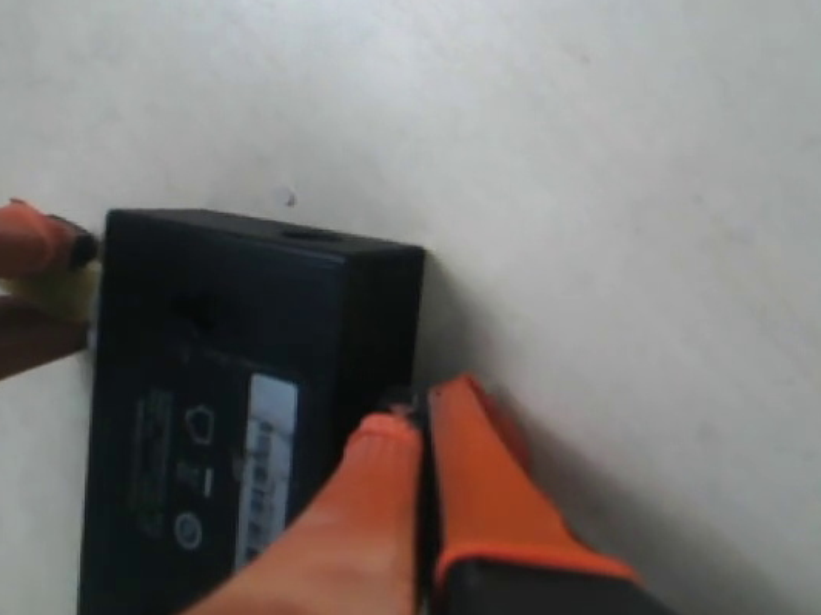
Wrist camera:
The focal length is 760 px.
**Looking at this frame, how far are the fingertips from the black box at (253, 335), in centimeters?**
3.3 centimeters

